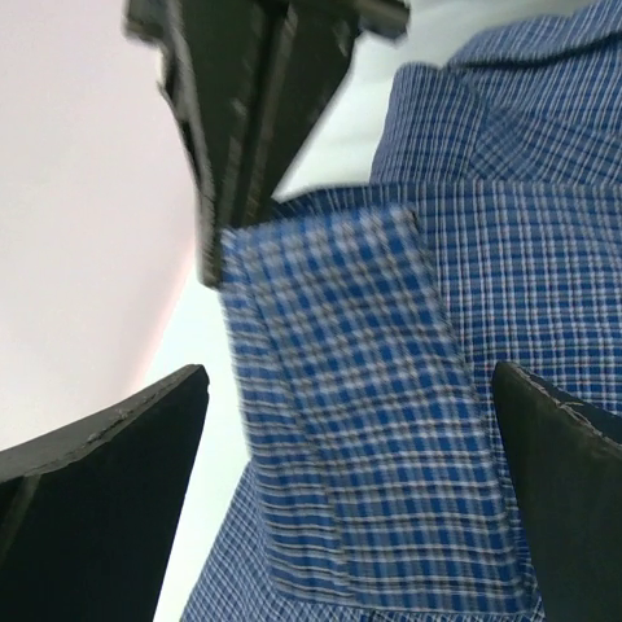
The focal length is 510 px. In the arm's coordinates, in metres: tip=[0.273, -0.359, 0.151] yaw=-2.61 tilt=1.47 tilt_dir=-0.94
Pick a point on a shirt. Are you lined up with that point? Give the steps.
Shirt: at (555, 219)
Going straight down, the gripper lands at: (541, 457)
Error right in the image ≈ 0.046 m
Error up in the image ≈ 0.086 m
Image right, in the arm's axes = (cos(yaw), sin(yaw)) = (cos(-2.61), sin(-2.61)) = (-0.862, -0.507)
Image up, in the arm's axes = (-sin(yaw), cos(yaw)) = (0.507, -0.862)
Move = error right · image right + error up · image up = 0.046 · (-0.862, -0.507) + 0.086 · (0.507, -0.862) = (0.004, -0.097) m
New position = tip + move = (0.273, -0.359) + (0.004, -0.097) = (0.277, -0.456) m
Length of the move = √(0.004² + (-0.097)²) = 0.097 m
Lined up (within 0.02 m)? 0.097 ≥ 0.02, so no
